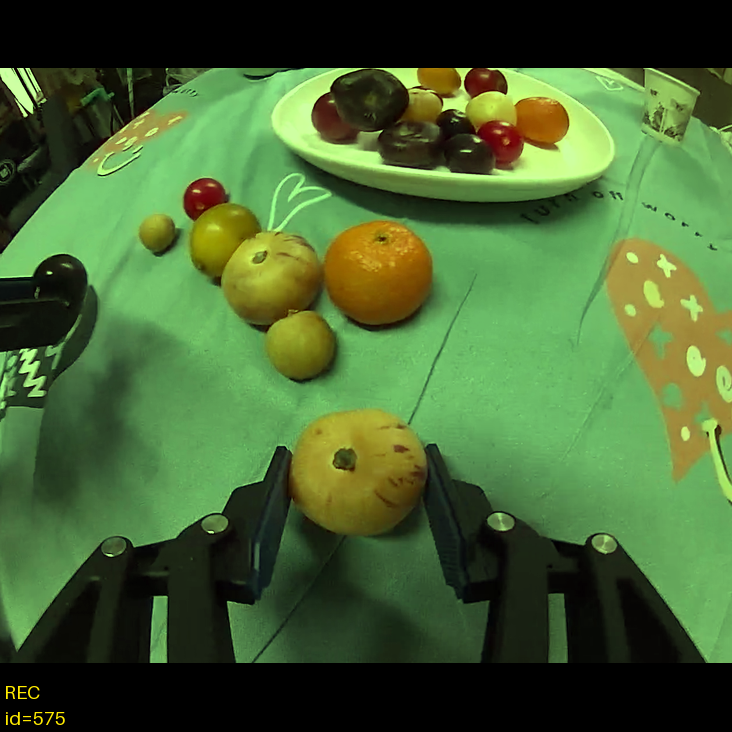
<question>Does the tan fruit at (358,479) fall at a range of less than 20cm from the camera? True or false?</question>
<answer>true</answer>
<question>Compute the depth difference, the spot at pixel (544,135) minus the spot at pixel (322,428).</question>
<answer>8.4cm</answer>
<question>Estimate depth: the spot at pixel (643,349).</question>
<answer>13.5cm</answer>
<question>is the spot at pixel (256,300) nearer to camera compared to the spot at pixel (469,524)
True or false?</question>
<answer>false</answer>
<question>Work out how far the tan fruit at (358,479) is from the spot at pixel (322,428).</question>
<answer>2.2cm</answer>
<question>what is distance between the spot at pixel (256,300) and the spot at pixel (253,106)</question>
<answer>27.6cm</answer>
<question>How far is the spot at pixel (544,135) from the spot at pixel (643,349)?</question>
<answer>16.8cm</answer>
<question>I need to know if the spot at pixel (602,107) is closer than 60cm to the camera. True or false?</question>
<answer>true</answer>
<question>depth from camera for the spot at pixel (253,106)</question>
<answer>27.7cm</answer>
